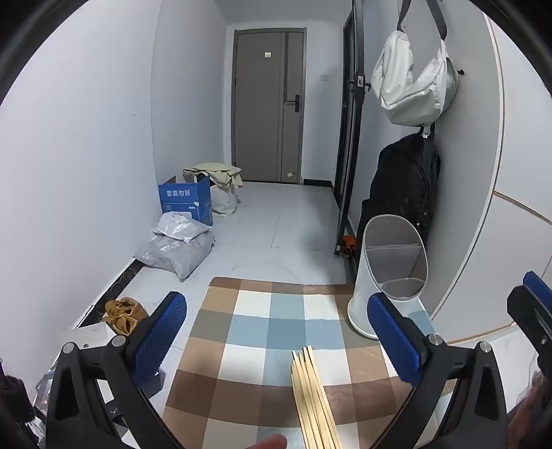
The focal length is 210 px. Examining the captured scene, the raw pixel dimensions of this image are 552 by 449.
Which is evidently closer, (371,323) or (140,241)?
(371,323)

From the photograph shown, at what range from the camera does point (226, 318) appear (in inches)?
13.03

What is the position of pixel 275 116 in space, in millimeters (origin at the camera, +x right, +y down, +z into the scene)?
(3, -1335, 2127)

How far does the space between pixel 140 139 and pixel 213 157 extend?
116.8 cm

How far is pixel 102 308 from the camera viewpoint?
0.689 metres

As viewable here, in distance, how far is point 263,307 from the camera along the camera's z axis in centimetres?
36.0

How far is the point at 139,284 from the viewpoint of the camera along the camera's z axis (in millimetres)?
911

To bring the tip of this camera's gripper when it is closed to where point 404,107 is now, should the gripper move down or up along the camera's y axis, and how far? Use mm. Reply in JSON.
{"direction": "up", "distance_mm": 321}

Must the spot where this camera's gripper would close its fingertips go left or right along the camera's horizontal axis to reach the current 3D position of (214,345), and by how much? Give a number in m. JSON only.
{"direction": "left", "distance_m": 0.091}

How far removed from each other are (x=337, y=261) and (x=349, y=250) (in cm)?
9.8

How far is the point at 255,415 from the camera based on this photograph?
0.191 m

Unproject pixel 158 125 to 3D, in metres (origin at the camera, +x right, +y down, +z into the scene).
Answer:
(-0.718, -0.682, 1.039)

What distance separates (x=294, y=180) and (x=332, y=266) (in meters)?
1.595

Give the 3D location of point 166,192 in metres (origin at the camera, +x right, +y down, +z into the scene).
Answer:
(-0.663, -0.267, 1.162)

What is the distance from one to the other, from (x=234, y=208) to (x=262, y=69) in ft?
5.442

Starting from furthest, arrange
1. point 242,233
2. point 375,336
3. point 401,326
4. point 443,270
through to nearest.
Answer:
1. point 242,233
2. point 443,270
3. point 375,336
4. point 401,326

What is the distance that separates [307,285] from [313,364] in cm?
17.5

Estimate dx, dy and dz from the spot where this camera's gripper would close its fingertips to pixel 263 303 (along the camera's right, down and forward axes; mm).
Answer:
(-20, 86, 240)

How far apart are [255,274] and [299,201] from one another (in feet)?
3.638

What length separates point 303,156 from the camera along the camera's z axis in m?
2.326

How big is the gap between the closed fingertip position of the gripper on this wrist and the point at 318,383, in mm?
203

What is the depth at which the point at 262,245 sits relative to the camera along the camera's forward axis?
50.98 inches

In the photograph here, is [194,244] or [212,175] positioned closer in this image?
[194,244]

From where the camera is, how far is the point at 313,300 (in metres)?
0.378

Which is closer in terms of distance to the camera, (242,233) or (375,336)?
(375,336)

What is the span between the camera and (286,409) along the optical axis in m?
0.200

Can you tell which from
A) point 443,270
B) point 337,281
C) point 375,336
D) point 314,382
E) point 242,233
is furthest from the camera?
point 242,233
